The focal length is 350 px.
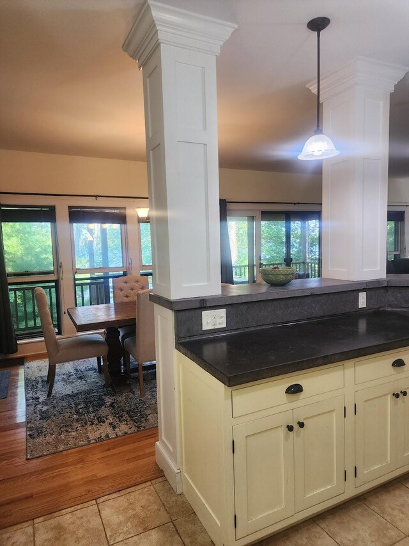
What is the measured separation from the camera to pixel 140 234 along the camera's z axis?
5215 mm

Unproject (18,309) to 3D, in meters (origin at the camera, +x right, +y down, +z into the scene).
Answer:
(-2.48, 0.49, 4.69)

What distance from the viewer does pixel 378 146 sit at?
2.50 meters

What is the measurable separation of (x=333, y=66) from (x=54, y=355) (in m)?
3.30

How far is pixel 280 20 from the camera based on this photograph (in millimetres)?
1898

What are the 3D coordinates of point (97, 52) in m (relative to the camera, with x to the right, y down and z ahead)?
(-0.67, -1.37, 2.19)

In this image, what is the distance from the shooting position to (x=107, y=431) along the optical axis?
107 inches

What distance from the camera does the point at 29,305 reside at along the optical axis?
474 centimetres

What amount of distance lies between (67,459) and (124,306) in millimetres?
1818

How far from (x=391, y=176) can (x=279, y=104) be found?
16.5 feet

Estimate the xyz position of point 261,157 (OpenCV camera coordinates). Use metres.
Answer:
(0.82, -1.67, 5.11)

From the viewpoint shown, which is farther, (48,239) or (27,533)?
(48,239)

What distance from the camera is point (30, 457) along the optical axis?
241 cm

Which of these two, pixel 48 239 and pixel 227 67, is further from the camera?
pixel 48 239

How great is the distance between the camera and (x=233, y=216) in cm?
596

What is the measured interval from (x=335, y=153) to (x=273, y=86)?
1.00m

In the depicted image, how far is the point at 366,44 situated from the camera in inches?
84.6

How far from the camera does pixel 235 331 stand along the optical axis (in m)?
2.04

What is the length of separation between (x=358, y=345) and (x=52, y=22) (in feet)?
7.65

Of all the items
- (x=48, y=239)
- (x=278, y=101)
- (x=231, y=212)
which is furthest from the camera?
(x=231, y=212)

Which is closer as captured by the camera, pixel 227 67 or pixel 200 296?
pixel 200 296

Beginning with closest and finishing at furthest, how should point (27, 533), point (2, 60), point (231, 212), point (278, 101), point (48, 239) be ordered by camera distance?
point (27, 533) → point (2, 60) → point (278, 101) → point (48, 239) → point (231, 212)

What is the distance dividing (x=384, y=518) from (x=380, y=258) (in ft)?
5.35
